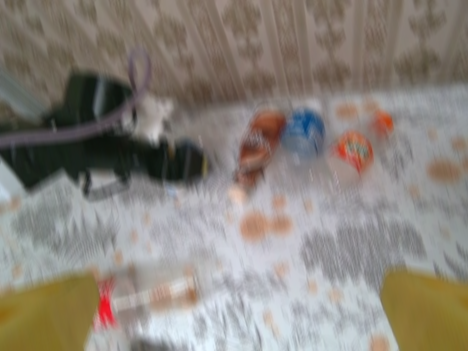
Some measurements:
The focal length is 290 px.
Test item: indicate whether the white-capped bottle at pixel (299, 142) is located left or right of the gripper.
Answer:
right
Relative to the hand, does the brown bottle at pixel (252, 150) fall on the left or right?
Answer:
right
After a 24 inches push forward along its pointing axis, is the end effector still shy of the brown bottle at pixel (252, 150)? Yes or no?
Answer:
no
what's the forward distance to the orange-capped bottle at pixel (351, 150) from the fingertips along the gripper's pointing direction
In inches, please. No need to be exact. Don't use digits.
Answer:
twelve inches
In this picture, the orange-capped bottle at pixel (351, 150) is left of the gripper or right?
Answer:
right
